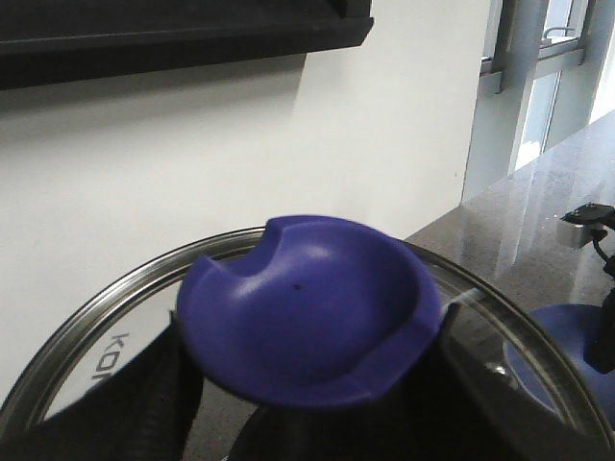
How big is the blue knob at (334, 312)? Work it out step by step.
Physical size ≈ 6.0 cm
Edges: (177, 312), (438, 312)
Apparent size = 438 − 177 = 261 px
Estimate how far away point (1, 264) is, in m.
0.309
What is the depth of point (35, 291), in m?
0.330
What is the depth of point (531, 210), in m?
0.795
